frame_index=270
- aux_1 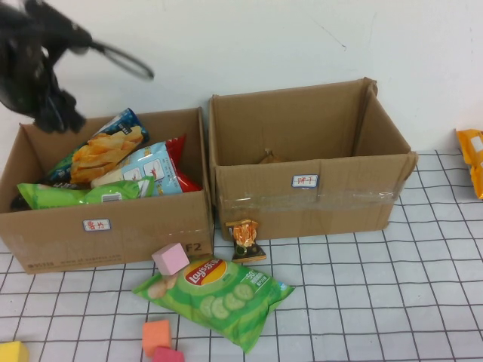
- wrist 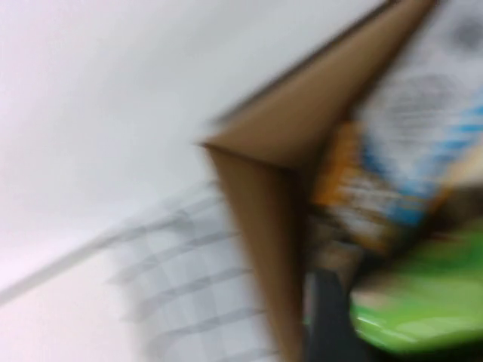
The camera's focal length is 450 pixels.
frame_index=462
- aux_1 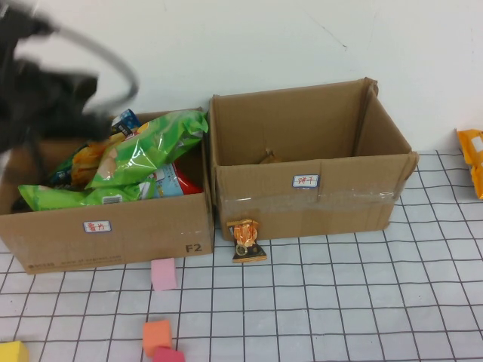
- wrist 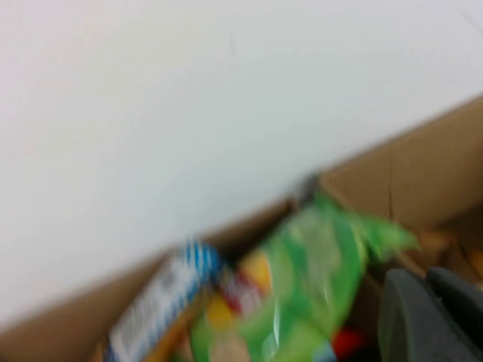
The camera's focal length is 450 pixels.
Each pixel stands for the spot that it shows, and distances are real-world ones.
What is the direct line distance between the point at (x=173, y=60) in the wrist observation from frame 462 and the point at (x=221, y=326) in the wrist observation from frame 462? Approximately 8.0 in.
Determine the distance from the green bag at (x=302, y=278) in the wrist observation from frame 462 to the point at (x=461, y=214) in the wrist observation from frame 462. Just about 13.8 in.
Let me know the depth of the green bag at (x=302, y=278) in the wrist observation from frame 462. 12.9 in or so.
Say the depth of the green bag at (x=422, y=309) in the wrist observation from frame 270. Somewhere near 10.0 in.
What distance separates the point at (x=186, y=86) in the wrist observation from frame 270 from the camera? I'd estimate 12.6 in.
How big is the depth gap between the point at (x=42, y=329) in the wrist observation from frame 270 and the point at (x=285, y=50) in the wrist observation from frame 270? Estimated 11.0 in.
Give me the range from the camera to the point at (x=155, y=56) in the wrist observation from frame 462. Close to 13.4 in.
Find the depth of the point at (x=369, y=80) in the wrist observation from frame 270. 12.3 in.
